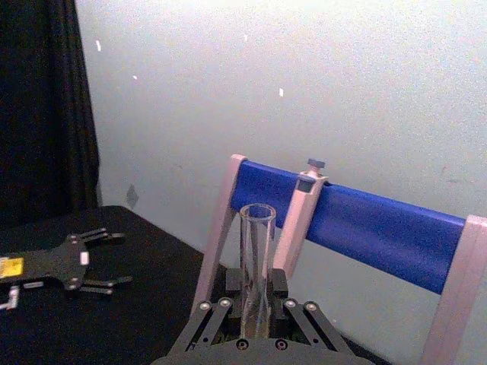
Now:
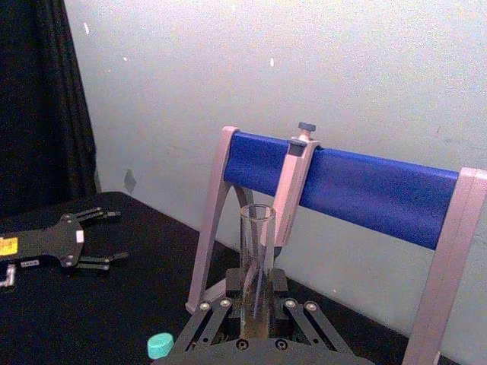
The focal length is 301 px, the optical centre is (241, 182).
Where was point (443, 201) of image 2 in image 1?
[449, 247]
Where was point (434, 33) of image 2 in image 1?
[441, 77]
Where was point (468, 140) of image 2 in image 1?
[472, 181]
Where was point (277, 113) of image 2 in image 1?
[284, 142]
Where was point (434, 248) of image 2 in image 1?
[439, 293]
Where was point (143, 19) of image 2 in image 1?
[155, 42]
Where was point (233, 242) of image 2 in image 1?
[234, 264]
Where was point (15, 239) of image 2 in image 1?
[20, 259]
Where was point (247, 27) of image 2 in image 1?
[258, 58]
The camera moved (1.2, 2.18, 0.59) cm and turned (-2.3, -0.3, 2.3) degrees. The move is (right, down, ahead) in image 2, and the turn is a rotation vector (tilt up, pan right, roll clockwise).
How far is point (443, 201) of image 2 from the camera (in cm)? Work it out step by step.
Match in image 1: (449, 247)
Lens distortion: small
Corrected for the turn = (449, 247) rotated by (2.3, 0.3, -2.3) degrees = (452, 226)
Shift in y = 226 - 201 = 25 px
Pixels from centre = 226 - 182 = 44 px
Depth = (focal length · move down - pixels from centre · move ahead) / shift = (301 · 2.18 - 44 · 0.59) / 25 = (656.18 - 25.96) / 25 = 630.22 / 25 = 25.2 cm
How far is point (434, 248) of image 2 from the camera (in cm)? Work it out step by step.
Match in image 1: (439, 293)
Lens distortion: small
Corrected for the turn = (439, 293) rotated by (2.3, 0.3, -2.3) degrees = (443, 272)
Shift in y = 272 - 248 = 24 px
Pixels from centre = 272 - 182 = 90 px
Depth = (focal length · move down - pixels from centre · move ahead) / shift = (301 · 2.18 - 90 · 0.59) / 24 = (656.18 - 53.1) / 24 = 603.08 / 24 = 25.1 cm
